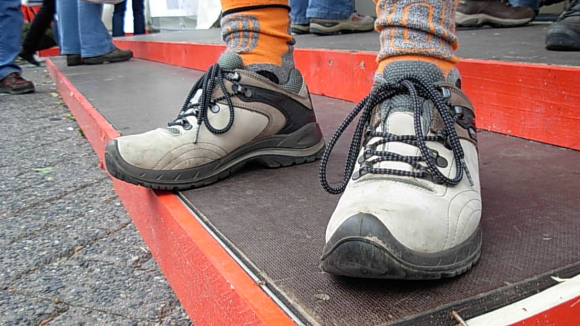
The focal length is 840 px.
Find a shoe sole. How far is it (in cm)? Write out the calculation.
Location: (221, 164)
Endpoints: (112, 175), (324, 145)
Apparent span = √((324 - 112)² + (175 - 145)²) = 214 px
True span ≈ 27.6 cm
Distance from the camera = focal length × true span / apparent span = 840 × 27.6 / 214 = 108.3 cm
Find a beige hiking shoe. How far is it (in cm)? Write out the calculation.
Location: (223, 131)
Endpoints: (106, 168), (310, 104)
Apparent span = √((310 - 106)² + (168 - 104)²) = 214 px
True span ≈ 27.1 cm
Distance from the camera = focal length × true span / apparent span = 840 × 27.1 / 214 = 106.4 cm
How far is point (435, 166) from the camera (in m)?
0.825
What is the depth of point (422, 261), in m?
0.779
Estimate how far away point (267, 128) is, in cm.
110.7
